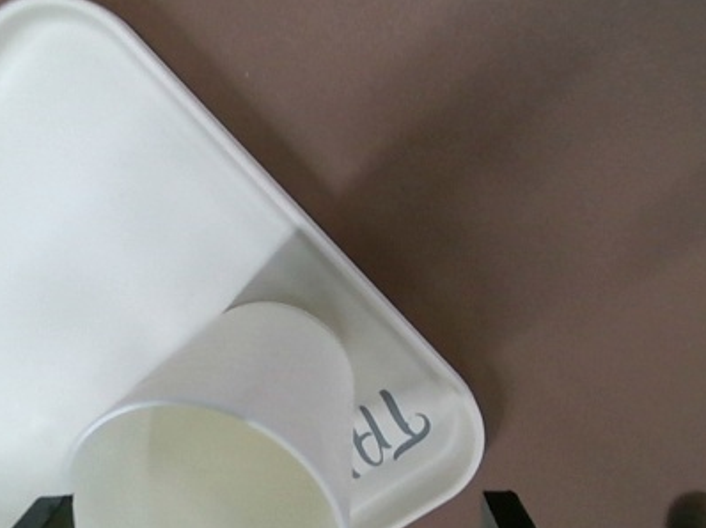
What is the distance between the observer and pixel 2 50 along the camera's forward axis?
0.22m

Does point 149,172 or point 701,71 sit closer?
point 701,71

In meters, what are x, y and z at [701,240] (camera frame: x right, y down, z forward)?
(0.107, -0.007, 0.215)

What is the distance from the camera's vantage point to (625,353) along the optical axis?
0.762ft

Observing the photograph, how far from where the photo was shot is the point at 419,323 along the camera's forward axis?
9.39 inches

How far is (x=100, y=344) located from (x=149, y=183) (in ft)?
0.23

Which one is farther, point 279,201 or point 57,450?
point 57,450

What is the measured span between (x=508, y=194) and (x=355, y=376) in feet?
0.27

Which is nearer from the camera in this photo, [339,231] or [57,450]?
[339,231]

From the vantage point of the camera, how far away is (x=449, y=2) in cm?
20.1

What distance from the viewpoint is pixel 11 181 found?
0.775 feet

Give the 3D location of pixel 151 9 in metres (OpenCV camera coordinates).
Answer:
(-0.064, -0.080, 0.212)

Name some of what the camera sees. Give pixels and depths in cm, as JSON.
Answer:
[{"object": "cup", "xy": [220, 509], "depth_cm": 20.7}]

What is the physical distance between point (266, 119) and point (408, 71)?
48 mm

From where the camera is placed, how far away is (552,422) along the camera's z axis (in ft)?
0.80

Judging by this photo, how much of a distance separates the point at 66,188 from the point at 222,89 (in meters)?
0.07

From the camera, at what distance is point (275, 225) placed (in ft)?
0.75

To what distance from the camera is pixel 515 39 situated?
0.663ft
